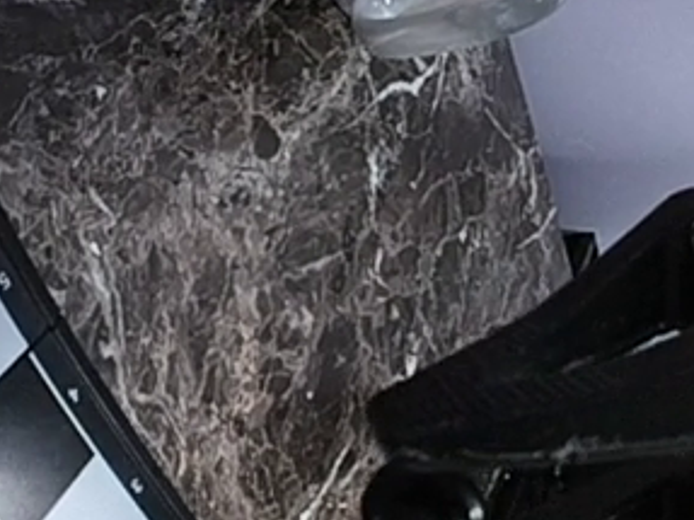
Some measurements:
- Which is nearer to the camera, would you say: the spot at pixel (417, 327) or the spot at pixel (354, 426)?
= spot at pixel (354, 426)
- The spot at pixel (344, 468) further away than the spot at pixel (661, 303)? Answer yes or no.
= yes
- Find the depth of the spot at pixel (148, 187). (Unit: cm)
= 24.3
